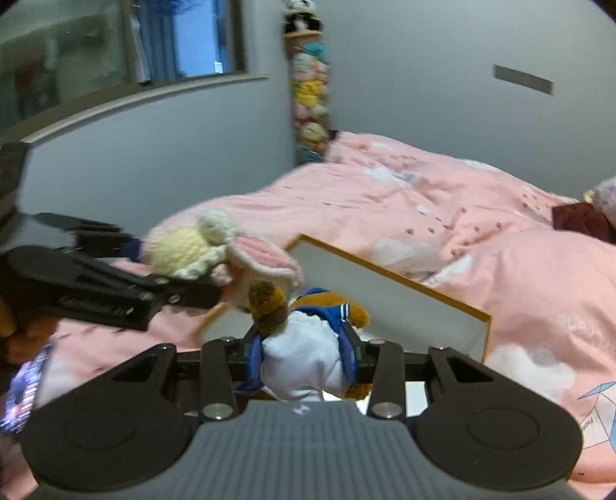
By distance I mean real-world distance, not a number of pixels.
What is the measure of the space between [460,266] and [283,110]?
6.052ft

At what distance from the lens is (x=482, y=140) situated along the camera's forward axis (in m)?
1.514

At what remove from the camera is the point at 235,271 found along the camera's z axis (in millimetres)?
200

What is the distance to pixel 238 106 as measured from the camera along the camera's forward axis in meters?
1.536

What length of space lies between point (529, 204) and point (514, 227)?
252 millimetres

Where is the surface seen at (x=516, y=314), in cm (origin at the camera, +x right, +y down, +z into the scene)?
(30.0, 7.9, 32.0)

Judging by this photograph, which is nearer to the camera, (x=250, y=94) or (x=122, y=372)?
(x=122, y=372)

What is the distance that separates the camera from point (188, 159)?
1374 millimetres

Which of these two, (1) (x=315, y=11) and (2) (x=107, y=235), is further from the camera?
(1) (x=315, y=11)

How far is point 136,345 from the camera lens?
1.054 ft

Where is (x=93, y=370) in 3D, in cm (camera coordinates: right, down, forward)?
(-25.9, 13.7, 26.8)

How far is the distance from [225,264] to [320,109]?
1981mm

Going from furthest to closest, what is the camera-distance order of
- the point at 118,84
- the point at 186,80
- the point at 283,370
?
the point at 186,80
the point at 118,84
the point at 283,370

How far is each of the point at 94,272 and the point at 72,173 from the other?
116.5 centimetres

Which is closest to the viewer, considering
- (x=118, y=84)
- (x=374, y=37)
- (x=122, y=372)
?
(x=122, y=372)

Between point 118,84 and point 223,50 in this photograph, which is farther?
point 223,50

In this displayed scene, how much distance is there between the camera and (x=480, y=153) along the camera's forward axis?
1.566 metres

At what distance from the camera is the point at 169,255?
0.183 m

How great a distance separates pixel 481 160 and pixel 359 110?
92.7cm

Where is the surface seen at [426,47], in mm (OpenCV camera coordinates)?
(793, -1364, 1361)

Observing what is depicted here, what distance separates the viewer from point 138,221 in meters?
1.233

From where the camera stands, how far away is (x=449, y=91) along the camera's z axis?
146.2cm

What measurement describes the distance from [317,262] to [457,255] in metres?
0.300
